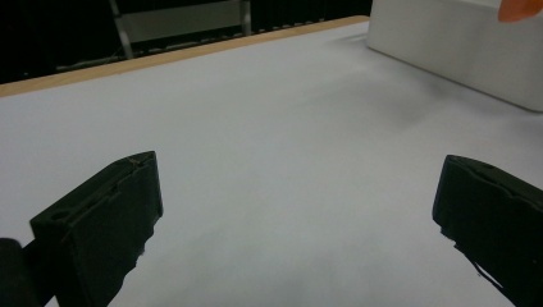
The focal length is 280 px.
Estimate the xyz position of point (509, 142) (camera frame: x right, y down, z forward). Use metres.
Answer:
(0.235, -0.011, 0.273)

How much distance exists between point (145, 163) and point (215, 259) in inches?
4.56

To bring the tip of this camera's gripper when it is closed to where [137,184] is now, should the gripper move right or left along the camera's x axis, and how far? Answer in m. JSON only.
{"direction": "left", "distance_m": 0.046}

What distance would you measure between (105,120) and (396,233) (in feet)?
0.96

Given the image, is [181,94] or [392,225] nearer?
[392,225]

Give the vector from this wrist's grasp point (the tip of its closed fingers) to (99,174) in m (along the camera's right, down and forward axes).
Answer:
(-0.055, -0.002, -0.041)

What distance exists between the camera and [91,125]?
0.28 m

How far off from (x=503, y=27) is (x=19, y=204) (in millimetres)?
487

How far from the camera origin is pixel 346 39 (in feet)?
1.62

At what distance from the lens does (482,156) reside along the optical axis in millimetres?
257

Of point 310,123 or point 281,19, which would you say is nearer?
point 310,123

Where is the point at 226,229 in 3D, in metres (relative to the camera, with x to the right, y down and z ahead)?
(-0.032, 0.053, 0.193)

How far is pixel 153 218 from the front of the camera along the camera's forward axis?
8.3 cm

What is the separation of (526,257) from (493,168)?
0.079 ft

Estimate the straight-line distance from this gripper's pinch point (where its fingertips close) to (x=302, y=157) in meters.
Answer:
0.14

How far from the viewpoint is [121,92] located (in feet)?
1.10

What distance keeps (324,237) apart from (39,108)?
333mm

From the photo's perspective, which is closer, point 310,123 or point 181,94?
point 310,123

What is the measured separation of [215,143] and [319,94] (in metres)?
0.15

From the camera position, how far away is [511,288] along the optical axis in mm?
68

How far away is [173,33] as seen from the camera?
64.61 inches

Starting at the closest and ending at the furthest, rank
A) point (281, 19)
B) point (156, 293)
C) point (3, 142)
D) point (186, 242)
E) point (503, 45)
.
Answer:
point (156, 293) → point (186, 242) → point (3, 142) → point (503, 45) → point (281, 19)

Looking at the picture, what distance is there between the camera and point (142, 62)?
18.04 inches

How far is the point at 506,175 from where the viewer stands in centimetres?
7.3

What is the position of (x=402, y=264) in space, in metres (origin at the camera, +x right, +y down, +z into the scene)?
(0.084, 0.070, 0.176)

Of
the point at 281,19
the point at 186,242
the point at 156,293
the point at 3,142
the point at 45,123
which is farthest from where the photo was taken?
the point at 281,19

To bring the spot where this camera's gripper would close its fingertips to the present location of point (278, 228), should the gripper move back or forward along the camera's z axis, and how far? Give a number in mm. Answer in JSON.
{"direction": "forward", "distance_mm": 81}
